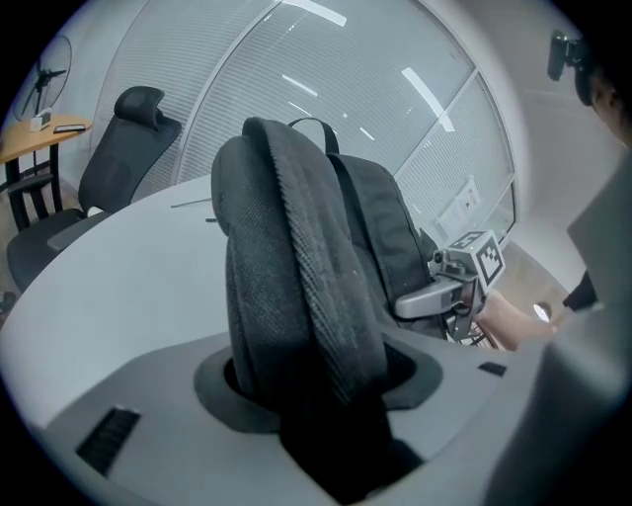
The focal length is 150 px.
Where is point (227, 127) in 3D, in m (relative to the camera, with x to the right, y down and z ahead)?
(-0.448, -0.616, 0.540)

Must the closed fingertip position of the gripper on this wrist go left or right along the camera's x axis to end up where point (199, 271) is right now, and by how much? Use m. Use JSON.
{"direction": "left", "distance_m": 0.226}

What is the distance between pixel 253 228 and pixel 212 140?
2.982 feet

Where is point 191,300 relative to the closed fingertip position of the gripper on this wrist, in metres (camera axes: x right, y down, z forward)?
(-0.208, 0.023, 0.077)

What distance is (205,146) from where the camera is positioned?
1.870 feet

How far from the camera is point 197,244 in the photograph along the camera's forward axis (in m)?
0.267

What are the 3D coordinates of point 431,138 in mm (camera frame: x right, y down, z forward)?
(664, -669, 623)

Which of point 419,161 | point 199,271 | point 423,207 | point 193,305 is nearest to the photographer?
point 193,305

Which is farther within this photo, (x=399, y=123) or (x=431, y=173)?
(x=431, y=173)

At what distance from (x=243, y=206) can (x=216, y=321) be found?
0.713ft

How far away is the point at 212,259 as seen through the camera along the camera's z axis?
26.8 centimetres

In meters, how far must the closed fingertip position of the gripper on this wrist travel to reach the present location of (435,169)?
1.130

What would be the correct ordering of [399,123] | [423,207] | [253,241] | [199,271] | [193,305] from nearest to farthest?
[253,241] → [193,305] → [199,271] → [399,123] → [423,207]

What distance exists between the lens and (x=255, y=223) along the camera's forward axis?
0.062 metres

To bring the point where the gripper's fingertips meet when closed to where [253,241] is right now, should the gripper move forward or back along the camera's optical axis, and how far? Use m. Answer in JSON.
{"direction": "back", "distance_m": 0.049}

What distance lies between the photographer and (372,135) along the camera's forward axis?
24.81 inches

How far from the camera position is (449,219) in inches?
37.45

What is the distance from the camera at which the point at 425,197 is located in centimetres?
83.8

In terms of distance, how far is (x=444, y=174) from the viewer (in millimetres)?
749

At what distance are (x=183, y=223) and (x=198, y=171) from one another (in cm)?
62.5

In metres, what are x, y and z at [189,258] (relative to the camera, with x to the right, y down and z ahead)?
(-0.249, 0.012, 0.234)

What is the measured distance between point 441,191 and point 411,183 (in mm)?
289

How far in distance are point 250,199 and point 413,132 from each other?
101.3 centimetres

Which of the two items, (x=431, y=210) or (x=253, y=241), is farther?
(x=431, y=210)

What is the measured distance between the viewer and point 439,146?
647 millimetres

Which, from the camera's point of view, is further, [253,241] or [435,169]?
[435,169]

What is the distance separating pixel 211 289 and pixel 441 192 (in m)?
1.298
